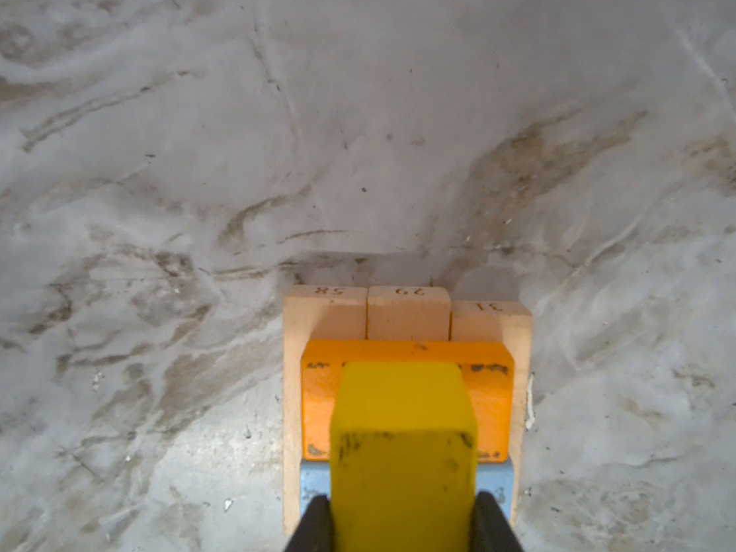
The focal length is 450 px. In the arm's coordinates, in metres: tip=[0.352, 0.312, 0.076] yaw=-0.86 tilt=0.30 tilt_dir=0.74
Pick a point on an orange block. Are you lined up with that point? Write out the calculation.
Orange block: at (493, 414)
Going straight down, the gripper lands at: (396, 522)
Error right in the picture ≈ 0.026 m
Error up in the picture ≈ 0.008 m
Picture right, in the arm's axes = (cos(yaw), sin(yaw)) = (cos(-0.86), sin(-0.86)) = (0.652, -0.758)
Picture up, in the arm's axes = (-sin(yaw), cos(yaw)) = (0.758, 0.652)
Move = error right · picture right + error up · picture up = 0.026 · (0.652, -0.758) + 0.008 · (0.758, 0.652) = (0.023, -0.014) m
Target = tip + move = (0.352, 0.312) + (0.023, -0.014) = (0.375, 0.298) m
Length of the move = √(0.023² + (-0.014)²) = 0.027 m
Lined up (within 0.02 m)? 0.027 ≥ 0.02, so no
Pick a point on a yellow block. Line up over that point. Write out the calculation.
Yellow block: at (402, 419)
Going straight down, the gripper lands at: (396, 522)
Error right in the picture ≈ 0.001 m
Error up in the picture ≈ 0.023 m
Picture right, in the arm's axes = (cos(yaw), sin(yaw)) = (cos(-0.86), sin(-0.86)) = (0.652, -0.758)
Picture up, in the arm's axes = (-sin(yaw), cos(yaw)) = (0.758, 0.652)
Move = error right · picture right + error up · picture up = 0.001 · (0.652, -0.758) + 0.023 · (0.758, 0.652) = (0.018, 0.014) m
Target = tip + move = (0.352, 0.312) + (0.018, 0.014) = (0.370, 0.326) m
Length of the move = √(0.018² + 0.014²) = 0.023 m
Lined up before the move (within 0.02 m)? 0.023 ≥ 0.02, so no
